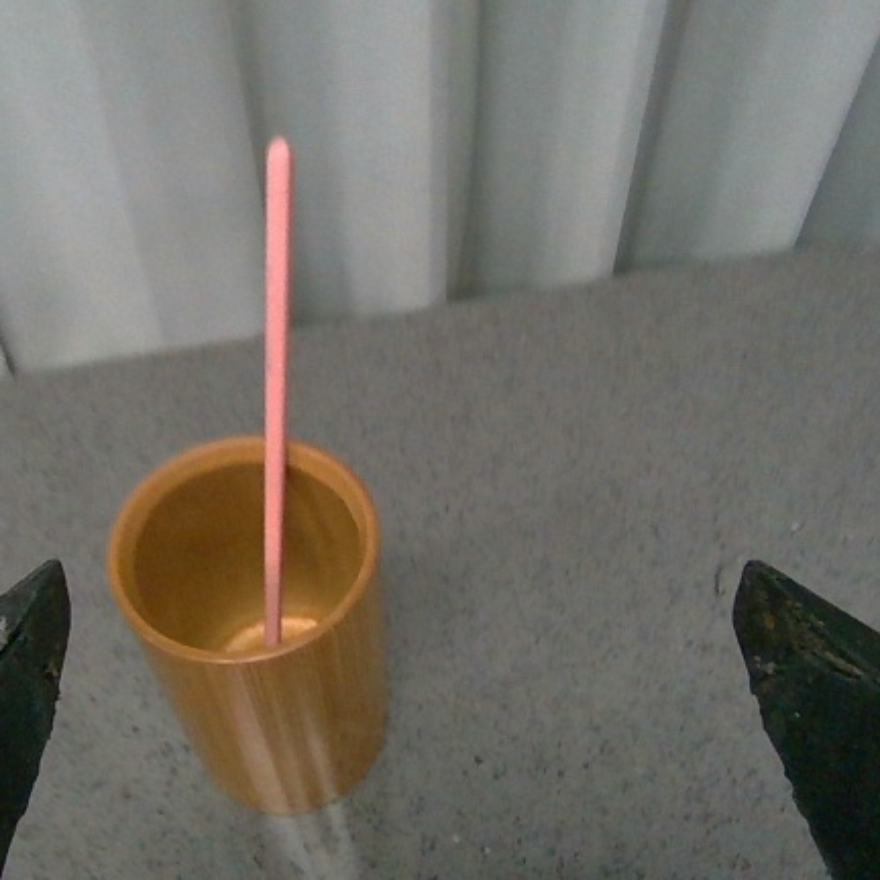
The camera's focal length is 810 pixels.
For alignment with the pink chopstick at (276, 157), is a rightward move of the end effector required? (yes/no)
No.
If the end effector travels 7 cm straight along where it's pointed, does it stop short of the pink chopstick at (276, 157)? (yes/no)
Yes.
